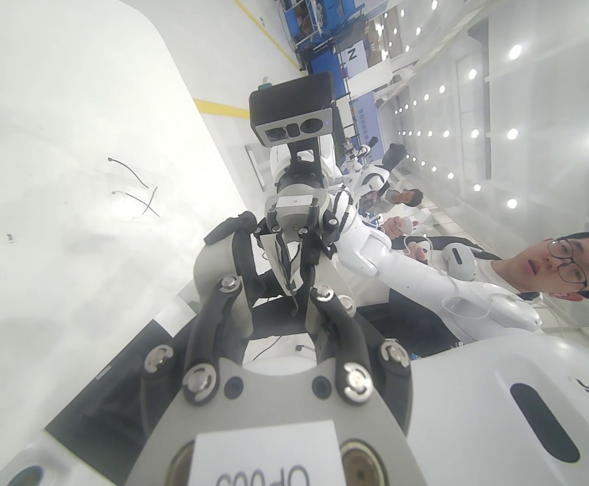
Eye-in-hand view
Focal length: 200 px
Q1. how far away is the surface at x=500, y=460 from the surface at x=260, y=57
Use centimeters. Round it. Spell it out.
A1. four hundred four centimetres

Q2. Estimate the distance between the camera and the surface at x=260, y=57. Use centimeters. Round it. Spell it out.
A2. two hundred ninety-seven centimetres

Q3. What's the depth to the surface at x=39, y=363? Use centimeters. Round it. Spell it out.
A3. twenty-six centimetres

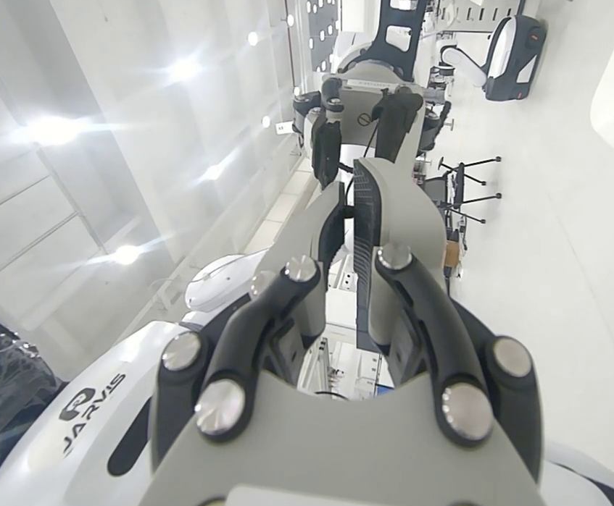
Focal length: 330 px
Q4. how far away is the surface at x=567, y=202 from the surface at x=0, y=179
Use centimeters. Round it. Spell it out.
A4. five hundred twenty-two centimetres

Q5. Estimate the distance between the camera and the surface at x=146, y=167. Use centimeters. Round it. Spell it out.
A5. five hundred four centimetres

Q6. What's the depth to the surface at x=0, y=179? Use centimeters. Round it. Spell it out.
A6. three hundred seventy-five centimetres

